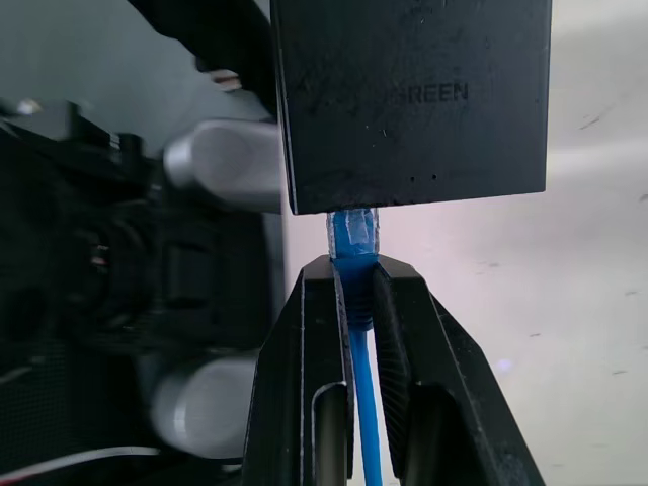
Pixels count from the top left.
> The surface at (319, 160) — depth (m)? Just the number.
0.080
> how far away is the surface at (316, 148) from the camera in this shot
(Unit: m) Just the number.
0.080
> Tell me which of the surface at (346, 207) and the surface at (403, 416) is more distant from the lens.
surface at (346, 207)
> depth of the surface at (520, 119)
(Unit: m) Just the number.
0.080
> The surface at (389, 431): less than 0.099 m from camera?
yes
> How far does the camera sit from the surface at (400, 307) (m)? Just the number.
0.072
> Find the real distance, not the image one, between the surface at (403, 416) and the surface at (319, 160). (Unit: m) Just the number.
0.049
